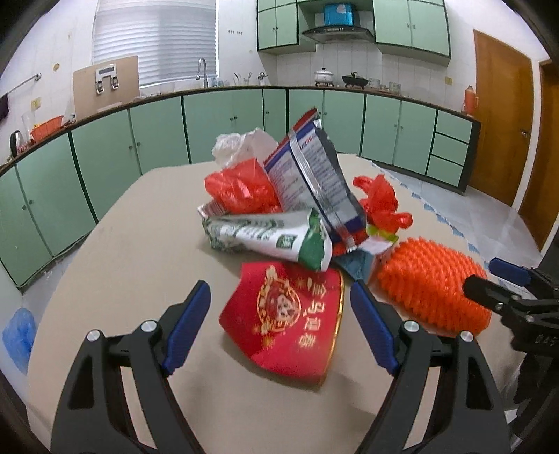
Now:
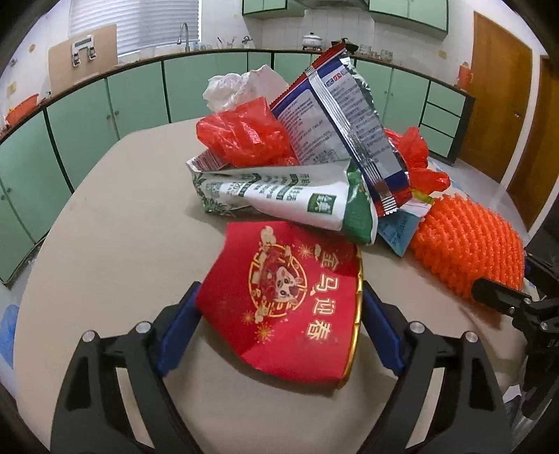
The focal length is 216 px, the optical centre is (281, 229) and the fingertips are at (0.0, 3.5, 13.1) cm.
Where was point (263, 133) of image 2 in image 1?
[252, 189]
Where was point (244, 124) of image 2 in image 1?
[239, 181]
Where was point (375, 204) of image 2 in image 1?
[333, 243]
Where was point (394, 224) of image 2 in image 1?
[358, 259]
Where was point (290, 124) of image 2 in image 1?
[276, 180]
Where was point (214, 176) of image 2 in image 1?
[218, 220]
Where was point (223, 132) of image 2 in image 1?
[223, 187]
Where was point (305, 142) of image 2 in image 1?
[287, 195]
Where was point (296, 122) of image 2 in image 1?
[280, 179]
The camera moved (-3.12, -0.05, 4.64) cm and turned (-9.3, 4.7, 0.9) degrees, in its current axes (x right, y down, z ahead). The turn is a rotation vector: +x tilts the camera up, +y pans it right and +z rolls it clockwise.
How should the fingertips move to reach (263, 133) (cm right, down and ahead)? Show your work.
Match in image 1: (252, 189)
Lens distortion: small
With the camera's turn undone = (252, 189) rotated by (9.3, -4.7, -0.9) degrees = (231, 151)
Shift in x = 231 - 263 = -32 px
Pixels from centre = 231 - 281 = -50 px
Depth = (focal length * move right - pixels from centre * move ahead) / shift = (216 * (-3.12) - (-50) * 4.64) / (-32) = (-673.92 - (-232)) / (-32) = -441.92 / (-32) = 13.8 cm
Right of the camera ~ -1.2 cm
Down from the camera ~ -6.6 cm
From the fingertips = (right, down, depth) - fingertips = (-1.2, -6.6, 13.8) - (0.0, 3.5, 13.1) = (-1.2, -10.1, 0.7) cm
Between the fingers? no
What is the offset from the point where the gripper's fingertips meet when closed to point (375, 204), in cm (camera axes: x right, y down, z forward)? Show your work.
Match in image 1: (333, 243)
Lens distortion: small
With the camera's turn undone = (333, 243) rotated by (9.3, -4.7, -0.9) degrees = (315, 207)
Shift in x = 315 - 375 = -60 px
Pixels from centre = 315 - 281 = 34 px
Depth = (focal length * move right - pixels from centre * move ahead) / shift = (216 * (-3.12) - 34 * 4.64) / (-60) = (-673.92 - 157.76) / (-60) = -831.68 / (-60) = 13.9 cm
Right of the camera ~ 6.5 cm
Down from the camera ~ -1.7 cm
From the fingertips = (right, down, depth) - fingertips = (6.5, -1.7, 13.9) - (0.0, 3.5, 13.1) = (6.5, -5.2, 0.8) cm
Between the fingers? no
